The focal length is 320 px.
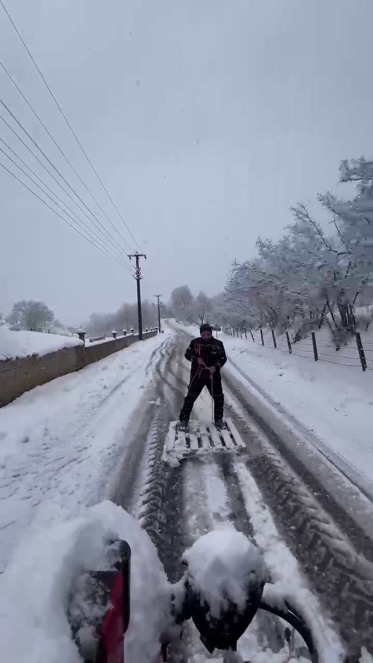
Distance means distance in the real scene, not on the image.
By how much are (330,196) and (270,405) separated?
10.4 m

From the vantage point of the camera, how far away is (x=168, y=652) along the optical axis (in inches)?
68.0

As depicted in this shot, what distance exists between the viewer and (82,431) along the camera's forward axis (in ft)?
18.2

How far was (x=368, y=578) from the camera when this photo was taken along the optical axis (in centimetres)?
226

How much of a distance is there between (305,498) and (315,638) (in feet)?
7.69

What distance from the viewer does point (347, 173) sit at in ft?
40.9

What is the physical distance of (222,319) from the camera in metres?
61.7

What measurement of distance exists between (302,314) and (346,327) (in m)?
3.58

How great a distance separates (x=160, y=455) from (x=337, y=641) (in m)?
2.87

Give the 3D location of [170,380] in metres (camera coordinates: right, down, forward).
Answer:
(-0.51, 1.53, 10.02)

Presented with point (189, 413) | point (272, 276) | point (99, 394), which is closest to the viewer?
point (189, 413)

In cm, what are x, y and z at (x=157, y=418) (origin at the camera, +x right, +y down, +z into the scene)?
(-55, 166, 618)

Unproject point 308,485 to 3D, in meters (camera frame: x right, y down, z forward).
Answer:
(1.32, 1.66, 3.49)

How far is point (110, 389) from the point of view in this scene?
9.02 meters

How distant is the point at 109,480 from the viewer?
3.77 meters

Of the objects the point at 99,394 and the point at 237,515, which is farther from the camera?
the point at 99,394

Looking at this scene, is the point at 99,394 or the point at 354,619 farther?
the point at 99,394

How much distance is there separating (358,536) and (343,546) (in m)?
0.20

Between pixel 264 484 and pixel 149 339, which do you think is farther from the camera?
pixel 149 339

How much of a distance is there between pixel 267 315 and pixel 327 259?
716 inches

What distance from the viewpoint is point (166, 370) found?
40.2 ft

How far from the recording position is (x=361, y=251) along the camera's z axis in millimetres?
12250

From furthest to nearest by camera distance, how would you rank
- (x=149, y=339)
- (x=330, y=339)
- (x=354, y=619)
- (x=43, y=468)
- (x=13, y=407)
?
(x=149, y=339) → (x=330, y=339) → (x=13, y=407) → (x=43, y=468) → (x=354, y=619)
